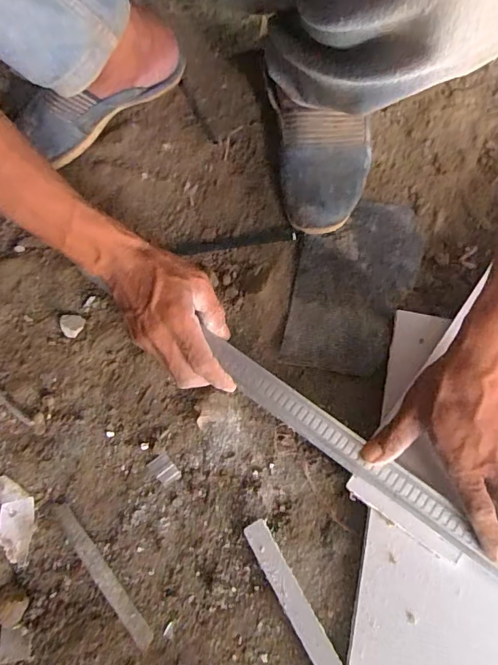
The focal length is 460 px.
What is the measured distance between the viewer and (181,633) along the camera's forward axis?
0.368 meters

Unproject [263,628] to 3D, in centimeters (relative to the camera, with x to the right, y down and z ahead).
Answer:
(1.2, 23.9, 36.5)

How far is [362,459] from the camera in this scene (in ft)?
1.223

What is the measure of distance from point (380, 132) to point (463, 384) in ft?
1.213

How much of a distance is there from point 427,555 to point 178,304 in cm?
28.3

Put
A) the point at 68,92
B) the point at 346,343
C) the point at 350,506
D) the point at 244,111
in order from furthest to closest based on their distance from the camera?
the point at 244,111 → the point at 68,92 → the point at 346,343 → the point at 350,506

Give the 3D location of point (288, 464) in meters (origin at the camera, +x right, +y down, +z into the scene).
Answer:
(0.036, 0.120, 0.416)

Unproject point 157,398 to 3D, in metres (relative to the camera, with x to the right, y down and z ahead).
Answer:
(-0.089, 0.064, 0.446)

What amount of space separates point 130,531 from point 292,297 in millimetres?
268

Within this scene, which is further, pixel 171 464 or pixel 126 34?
pixel 126 34

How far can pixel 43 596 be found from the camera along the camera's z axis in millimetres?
390

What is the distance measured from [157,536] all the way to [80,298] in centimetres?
25.2

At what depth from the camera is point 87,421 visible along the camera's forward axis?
17.28 inches

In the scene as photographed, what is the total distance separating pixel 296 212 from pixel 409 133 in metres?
0.194

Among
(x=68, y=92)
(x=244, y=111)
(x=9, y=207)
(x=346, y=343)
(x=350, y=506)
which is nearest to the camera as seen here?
(x=9, y=207)

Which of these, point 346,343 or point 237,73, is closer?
point 346,343

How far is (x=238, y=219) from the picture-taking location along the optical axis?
0.517m

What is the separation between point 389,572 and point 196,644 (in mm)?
166

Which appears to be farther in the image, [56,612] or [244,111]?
[244,111]

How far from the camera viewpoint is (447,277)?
0.484 metres

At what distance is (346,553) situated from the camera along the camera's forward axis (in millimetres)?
381

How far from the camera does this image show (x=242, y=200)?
52.7 centimetres

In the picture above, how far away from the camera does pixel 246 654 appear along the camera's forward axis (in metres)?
0.360
